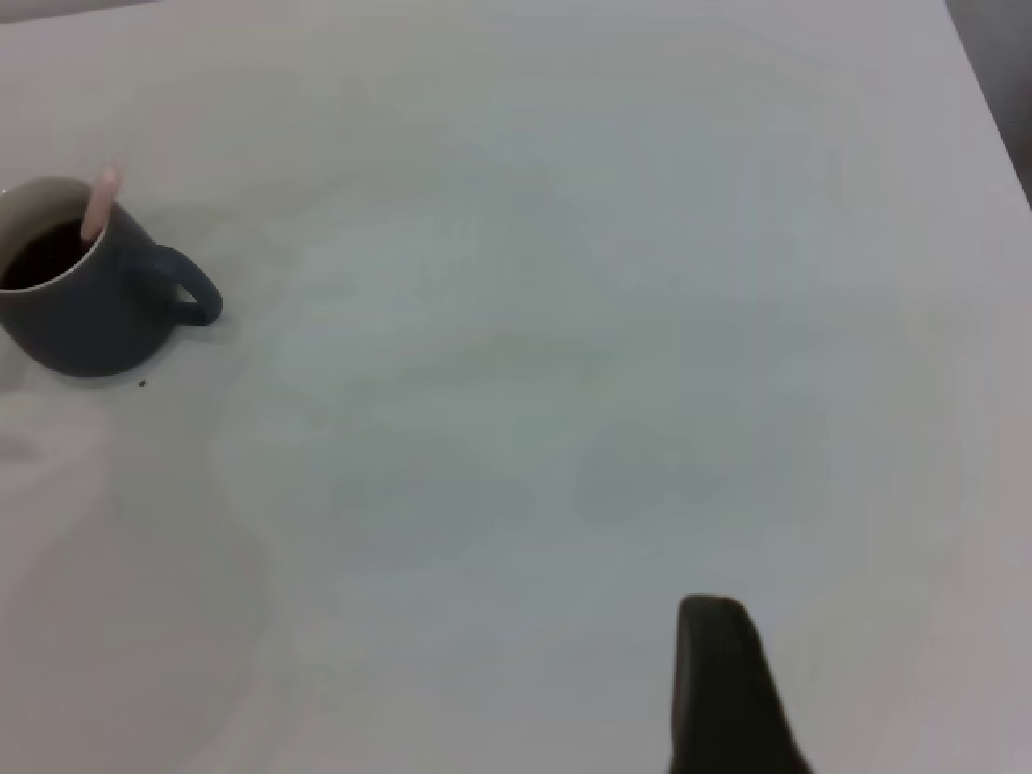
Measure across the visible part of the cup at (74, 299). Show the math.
True span ≈ 9.2 cm
Edge pixels: (32, 355), (134, 222)
Apparent span = sqrt((134 - 32)^2 + (355 - 222)^2) = 168 px
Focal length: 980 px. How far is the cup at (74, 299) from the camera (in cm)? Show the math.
Distance from the camera = focal length * true span / apparent span = 980 * 9.2 / 168 = 53.7 cm
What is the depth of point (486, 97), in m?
0.658
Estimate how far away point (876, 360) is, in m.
0.536
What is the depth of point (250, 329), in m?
0.580
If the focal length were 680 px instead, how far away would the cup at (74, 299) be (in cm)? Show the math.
Distance from the camera = focal length * true span / apparent span = 680 * 9.2 / 168 = 37.2 cm
